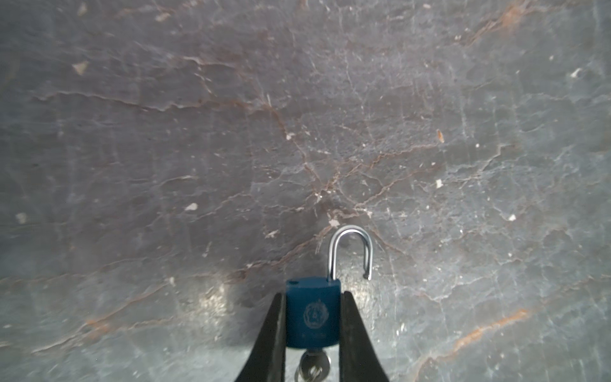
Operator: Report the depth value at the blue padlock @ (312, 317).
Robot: About 3.5 in.
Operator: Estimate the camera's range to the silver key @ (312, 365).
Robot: About 3.5 in.
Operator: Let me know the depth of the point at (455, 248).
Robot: About 4.9 in.
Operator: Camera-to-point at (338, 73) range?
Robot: About 4.4 in.
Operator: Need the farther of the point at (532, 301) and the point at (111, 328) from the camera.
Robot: The point at (532, 301).
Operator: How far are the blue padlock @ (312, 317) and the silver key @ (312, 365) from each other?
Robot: About 0.7 in.
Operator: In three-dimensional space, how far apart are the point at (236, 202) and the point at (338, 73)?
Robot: About 3.2 in.
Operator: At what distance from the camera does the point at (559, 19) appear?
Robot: About 5.2 in.
